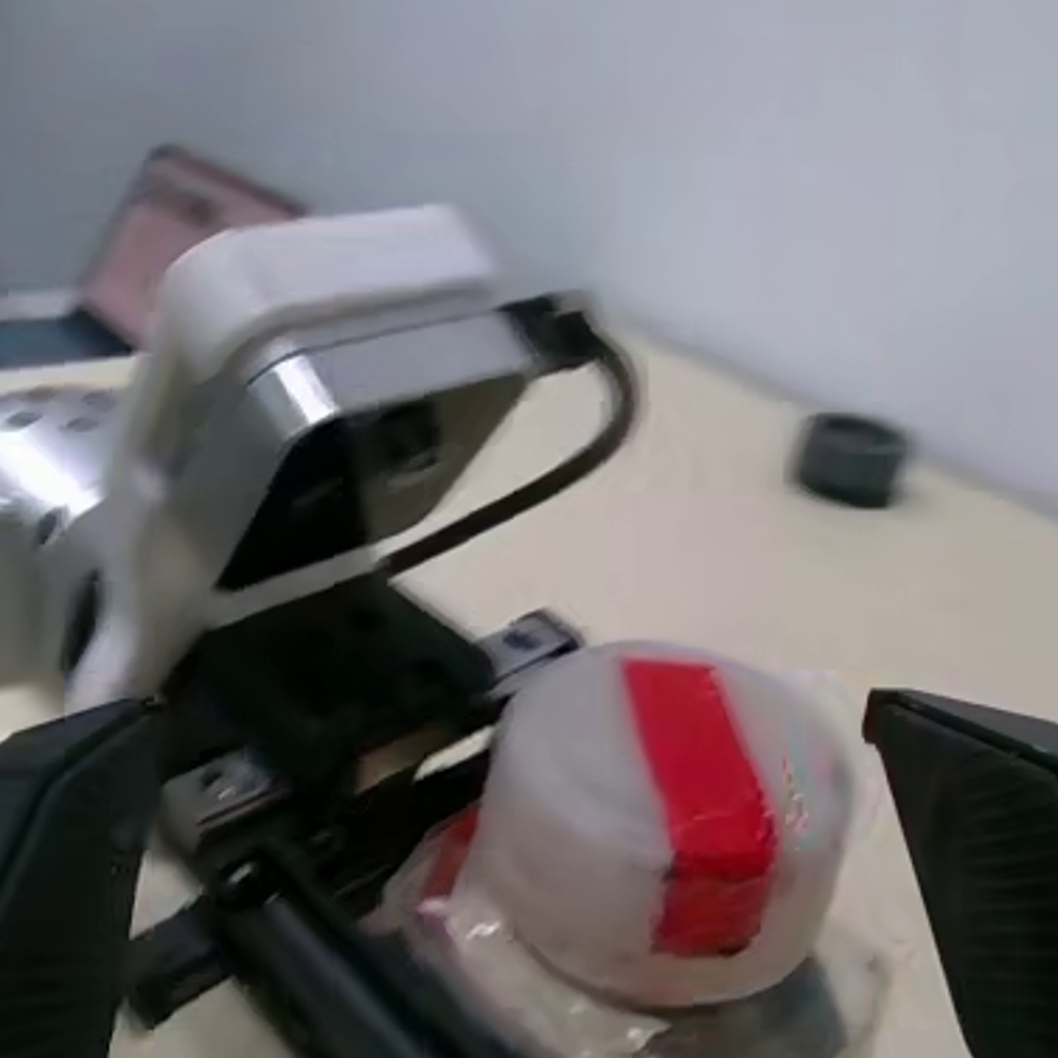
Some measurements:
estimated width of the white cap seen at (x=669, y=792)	0.038 metres
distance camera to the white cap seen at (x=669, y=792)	0.118 metres
